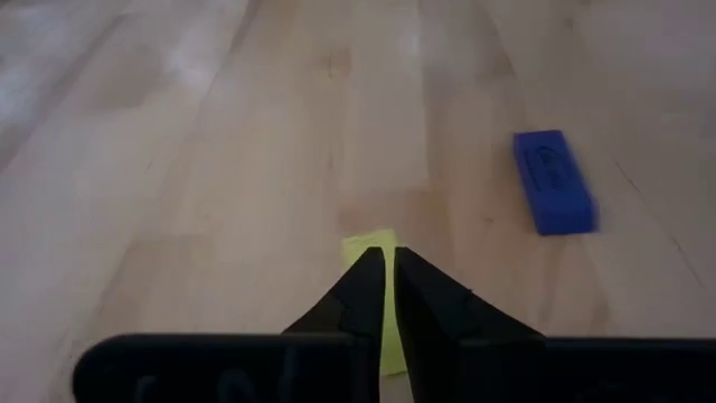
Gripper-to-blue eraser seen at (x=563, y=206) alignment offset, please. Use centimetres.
6.5 centimeters right, then 0.9 centimeters up.
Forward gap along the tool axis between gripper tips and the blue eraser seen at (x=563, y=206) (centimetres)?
2.9 centimeters.
